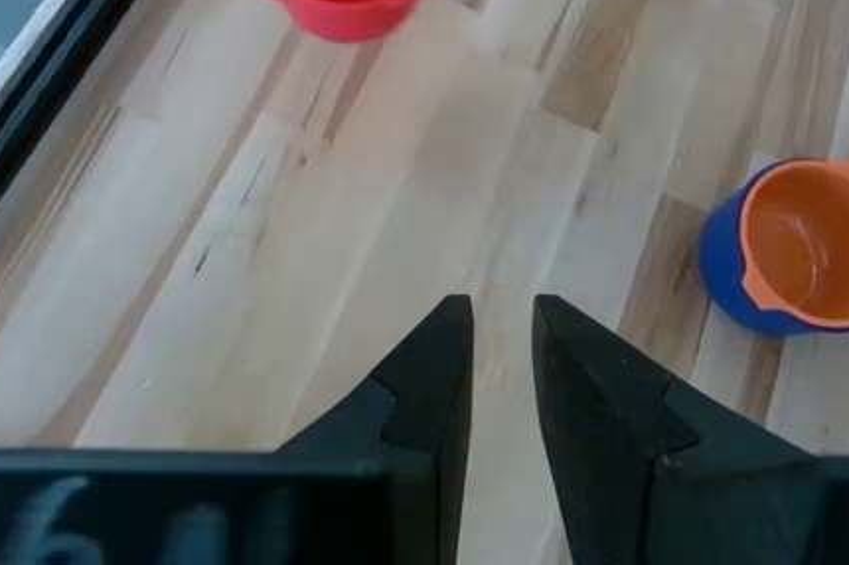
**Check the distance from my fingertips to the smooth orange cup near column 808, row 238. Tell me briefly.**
About 0.31 m.

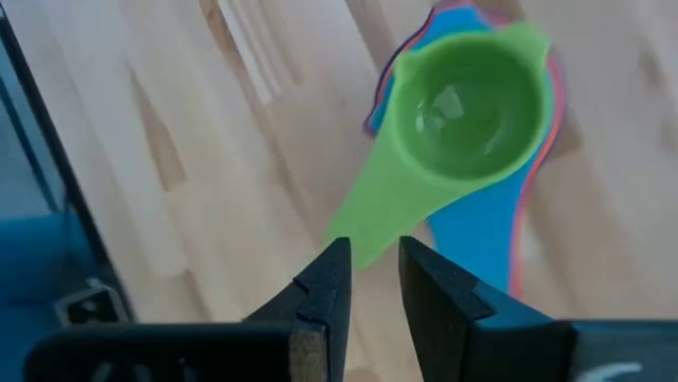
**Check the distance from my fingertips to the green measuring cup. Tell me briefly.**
About 0.08 m.

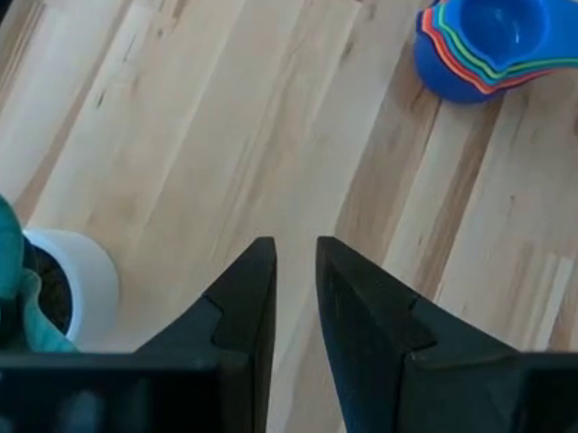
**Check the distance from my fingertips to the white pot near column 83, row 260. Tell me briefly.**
About 0.25 m.

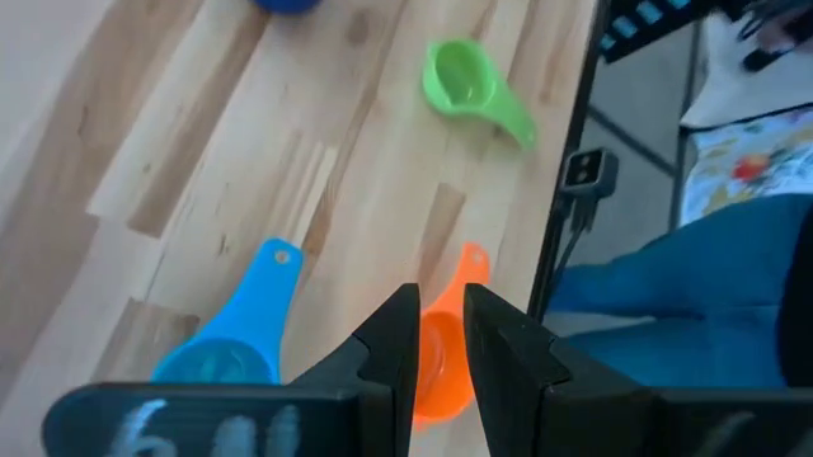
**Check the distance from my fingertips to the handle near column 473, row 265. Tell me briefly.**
About 0.28 m.

